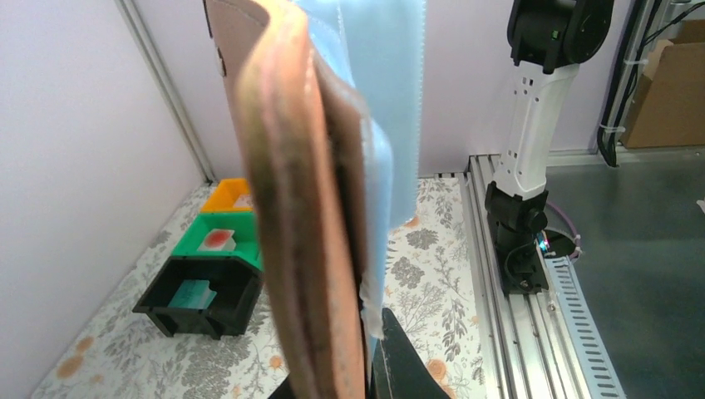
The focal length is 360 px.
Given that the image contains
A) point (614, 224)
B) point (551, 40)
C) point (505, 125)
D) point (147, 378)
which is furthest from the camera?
point (505, 125)

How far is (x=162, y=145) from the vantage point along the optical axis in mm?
873

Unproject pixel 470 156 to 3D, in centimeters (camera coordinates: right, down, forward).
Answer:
(29.1, -10.5, 90.1)

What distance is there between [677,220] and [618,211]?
89 mm

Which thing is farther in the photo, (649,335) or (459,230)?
(459,230)

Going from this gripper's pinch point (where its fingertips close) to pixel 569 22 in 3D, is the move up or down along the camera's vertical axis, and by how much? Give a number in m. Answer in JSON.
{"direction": "up", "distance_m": 0.218}

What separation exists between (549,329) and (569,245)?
18.1 centimetres

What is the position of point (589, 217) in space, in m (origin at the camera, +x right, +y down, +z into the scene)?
(0.452, 0.036, 0.684)

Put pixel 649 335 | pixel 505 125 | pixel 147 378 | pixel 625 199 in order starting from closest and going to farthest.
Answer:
pixel 649 335, pixel 147 378, pixel 625 199, pixel 505 125

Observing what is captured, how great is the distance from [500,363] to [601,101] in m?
0.62

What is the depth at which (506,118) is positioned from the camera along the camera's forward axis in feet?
2.71

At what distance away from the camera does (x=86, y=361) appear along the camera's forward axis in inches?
23.78

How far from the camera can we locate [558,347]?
50.1 centimetres

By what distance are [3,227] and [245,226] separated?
370 mm

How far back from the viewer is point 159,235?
2.771 feet

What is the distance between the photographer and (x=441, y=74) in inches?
30.91

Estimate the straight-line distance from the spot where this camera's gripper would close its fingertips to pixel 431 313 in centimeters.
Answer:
52.3

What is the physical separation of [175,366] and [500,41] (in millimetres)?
846

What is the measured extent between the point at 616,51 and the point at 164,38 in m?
0.97

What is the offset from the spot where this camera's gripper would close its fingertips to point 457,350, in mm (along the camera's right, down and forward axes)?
(151, 189, 432)

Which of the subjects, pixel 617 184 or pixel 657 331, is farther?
pixel 617 184

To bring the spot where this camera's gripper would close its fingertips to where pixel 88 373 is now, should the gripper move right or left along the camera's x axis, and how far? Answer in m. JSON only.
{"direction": "left", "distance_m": 0.440}

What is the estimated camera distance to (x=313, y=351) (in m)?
0.05

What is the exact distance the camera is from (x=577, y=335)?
51.2 centimetres

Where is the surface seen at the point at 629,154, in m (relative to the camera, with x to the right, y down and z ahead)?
(0.630, -0.101, 0.814)

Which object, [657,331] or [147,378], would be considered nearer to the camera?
[657,331]

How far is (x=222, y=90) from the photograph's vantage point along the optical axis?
2.879 ft
